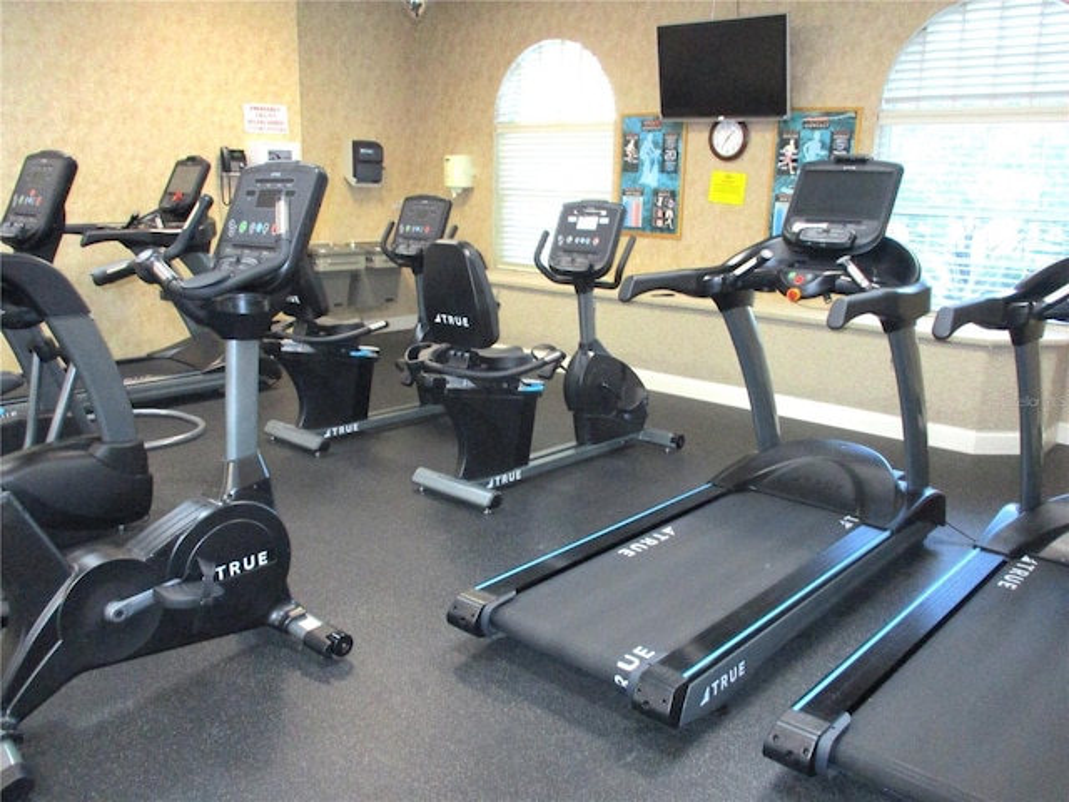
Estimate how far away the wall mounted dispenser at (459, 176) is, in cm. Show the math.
Edges: (452, 154), (452, 198)
True size ~ 38.6 cm
Apparent size = 198 - 154 = 44 px
Focal length ~ 860 px
Depth = focal length * true size / apparent size = 860 * 38.6 / 44 = 754.5 cm
